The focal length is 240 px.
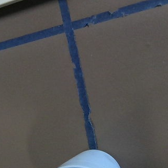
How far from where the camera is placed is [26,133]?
282 mm

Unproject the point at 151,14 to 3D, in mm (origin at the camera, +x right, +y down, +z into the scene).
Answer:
(70, -72, 252)

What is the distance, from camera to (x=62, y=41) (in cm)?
27.2

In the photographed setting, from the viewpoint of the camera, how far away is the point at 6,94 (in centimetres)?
28.7

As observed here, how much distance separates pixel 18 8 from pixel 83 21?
0.082 meters

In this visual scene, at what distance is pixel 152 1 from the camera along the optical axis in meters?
0.252

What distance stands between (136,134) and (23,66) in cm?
14.8

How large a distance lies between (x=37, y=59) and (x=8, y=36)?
48 mm

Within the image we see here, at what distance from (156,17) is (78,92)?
0.114 metres

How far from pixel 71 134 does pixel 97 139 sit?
2.9 centimetres

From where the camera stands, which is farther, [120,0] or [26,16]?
[26,16]

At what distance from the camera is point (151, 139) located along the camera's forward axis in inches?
10.03

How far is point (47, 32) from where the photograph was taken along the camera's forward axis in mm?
275

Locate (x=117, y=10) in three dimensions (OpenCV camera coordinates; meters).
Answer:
(0.036, -0.078, 0.259)

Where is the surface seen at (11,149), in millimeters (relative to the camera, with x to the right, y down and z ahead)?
(-86, 78, 287)

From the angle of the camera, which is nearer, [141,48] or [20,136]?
[141,48]

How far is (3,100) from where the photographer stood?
0.288 meters

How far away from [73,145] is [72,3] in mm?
159

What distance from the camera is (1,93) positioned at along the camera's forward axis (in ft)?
0.946

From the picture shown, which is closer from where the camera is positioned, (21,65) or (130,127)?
(130,127)

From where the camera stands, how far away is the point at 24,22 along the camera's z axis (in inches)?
11.06
